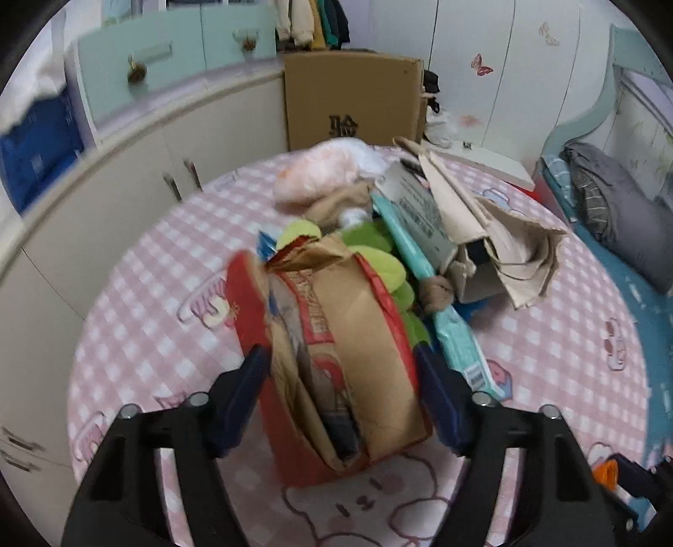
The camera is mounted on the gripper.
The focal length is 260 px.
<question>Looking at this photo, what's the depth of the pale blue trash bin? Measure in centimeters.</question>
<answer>no pale blue trash bin in view</answer>
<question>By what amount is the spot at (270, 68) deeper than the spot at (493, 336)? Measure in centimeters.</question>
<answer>54.8</answer>
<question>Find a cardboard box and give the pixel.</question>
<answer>(353, 101)</answer>
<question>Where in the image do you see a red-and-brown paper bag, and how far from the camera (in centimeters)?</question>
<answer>(337, 362), 9.7 cm</answer>
